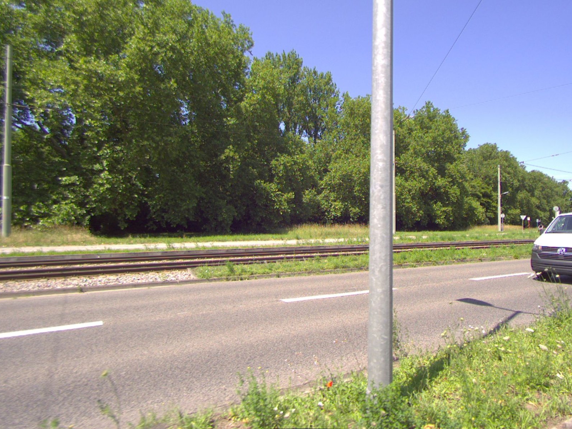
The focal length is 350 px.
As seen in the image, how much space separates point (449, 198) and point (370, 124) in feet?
206

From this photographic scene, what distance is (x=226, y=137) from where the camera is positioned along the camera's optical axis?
31.5 m

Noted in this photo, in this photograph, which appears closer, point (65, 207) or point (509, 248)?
point (509, 248)

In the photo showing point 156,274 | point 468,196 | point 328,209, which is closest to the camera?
point 156,274

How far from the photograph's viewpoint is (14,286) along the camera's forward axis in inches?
320

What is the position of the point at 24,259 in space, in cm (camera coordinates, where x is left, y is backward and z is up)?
(845, -1192, -140)

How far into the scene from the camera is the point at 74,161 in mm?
27065

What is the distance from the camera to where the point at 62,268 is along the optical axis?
1108 centimetres

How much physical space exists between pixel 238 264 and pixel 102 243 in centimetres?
1060

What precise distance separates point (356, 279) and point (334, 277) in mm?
751

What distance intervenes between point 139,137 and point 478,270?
845 inches

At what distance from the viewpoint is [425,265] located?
12.4 metres

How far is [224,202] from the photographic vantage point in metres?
32.8

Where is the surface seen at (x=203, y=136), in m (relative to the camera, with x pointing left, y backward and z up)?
(7.86, -34.30, 7.15)

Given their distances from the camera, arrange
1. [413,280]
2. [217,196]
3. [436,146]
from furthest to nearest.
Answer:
[436,146]
[217,196]
[413,280]

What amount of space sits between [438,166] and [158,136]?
53.6 metres

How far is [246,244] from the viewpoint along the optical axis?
18.2m

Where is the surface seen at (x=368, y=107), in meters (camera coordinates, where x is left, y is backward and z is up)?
(-0.56, -2.36, 0.70)

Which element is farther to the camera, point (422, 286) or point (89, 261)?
point (89, 261)

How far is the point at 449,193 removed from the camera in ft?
185

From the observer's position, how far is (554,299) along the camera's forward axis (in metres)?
4.70

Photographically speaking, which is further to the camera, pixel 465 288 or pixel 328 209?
pixel 328 209

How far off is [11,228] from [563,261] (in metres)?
25.4
